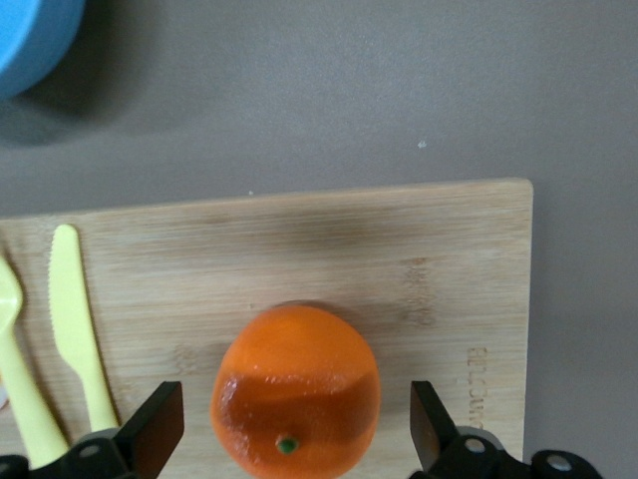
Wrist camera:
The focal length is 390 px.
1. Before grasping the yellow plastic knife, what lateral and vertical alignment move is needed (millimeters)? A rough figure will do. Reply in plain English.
Move the gripper 116 millimetres to the left and 17 millimetres up.
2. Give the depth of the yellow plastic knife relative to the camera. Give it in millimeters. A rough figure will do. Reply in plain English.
Close to 198 millimetres.
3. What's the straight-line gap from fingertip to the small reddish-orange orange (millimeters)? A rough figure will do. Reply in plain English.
approx 15 millimetres
